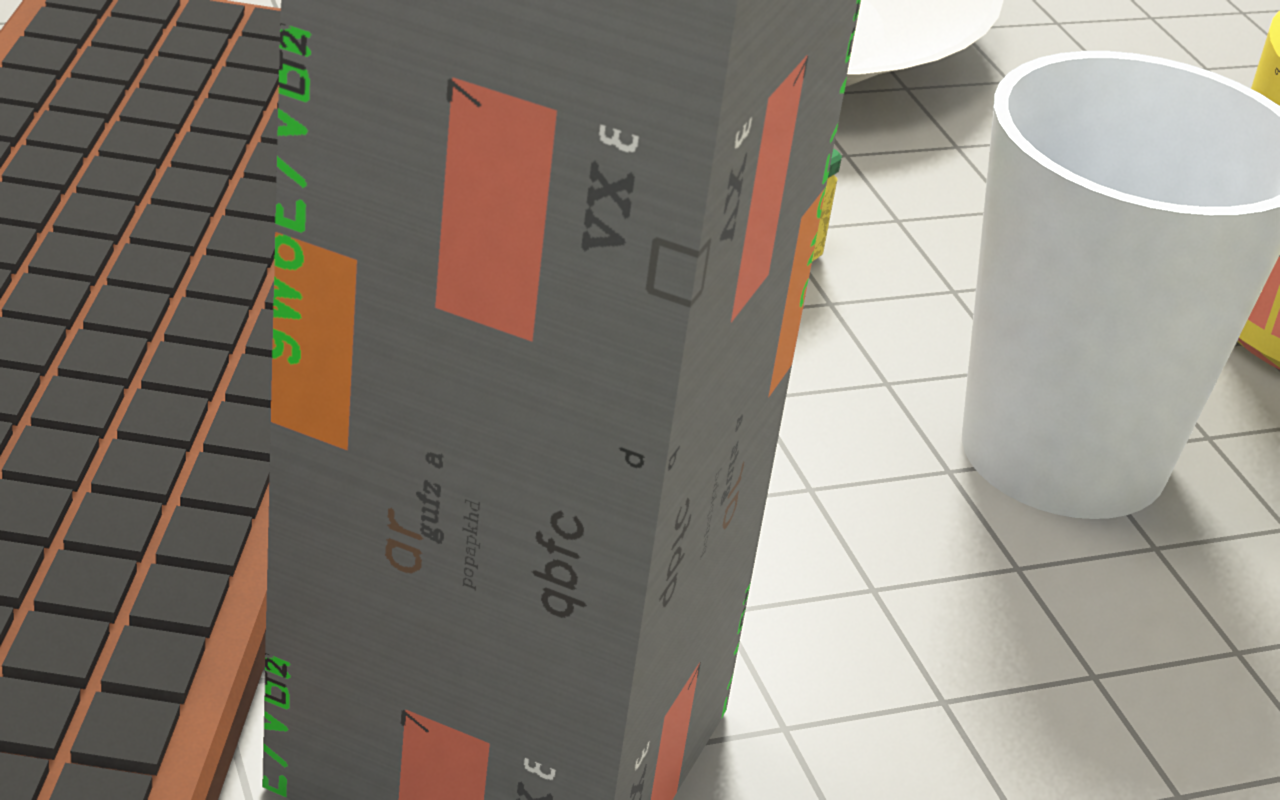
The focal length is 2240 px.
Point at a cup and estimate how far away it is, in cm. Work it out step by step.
Position in the image: (1113, 272)
Endpoints: (1103, 518), (1148, 56)
Size in the image = √((1148 − 1103)² + (518 − 56)²) = 464 px
True size ≈ 10.9 cm
Depth = focal length × true size / size in the image = 2240 × 10.9 / 464 = 52.6 cm
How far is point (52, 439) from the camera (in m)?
0.481
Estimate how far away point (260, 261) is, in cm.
54.8
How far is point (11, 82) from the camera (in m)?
0.602
